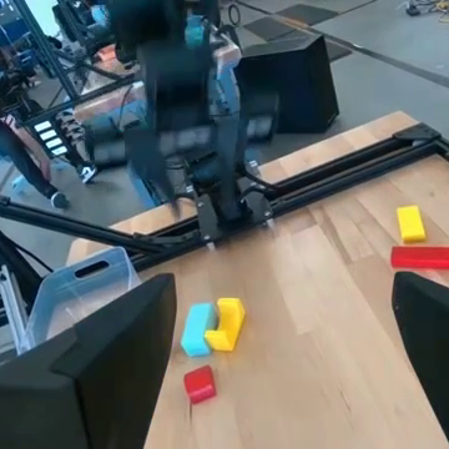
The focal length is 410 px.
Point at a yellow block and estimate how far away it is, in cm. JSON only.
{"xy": [222, 337], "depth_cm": 49.4}
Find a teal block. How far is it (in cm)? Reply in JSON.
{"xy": [202, 318], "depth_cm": 51.7}
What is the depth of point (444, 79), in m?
2.814
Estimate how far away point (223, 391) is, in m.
0.460
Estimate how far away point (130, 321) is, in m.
0.075
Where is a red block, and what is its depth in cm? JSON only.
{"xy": [435, 257], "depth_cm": 50.0}
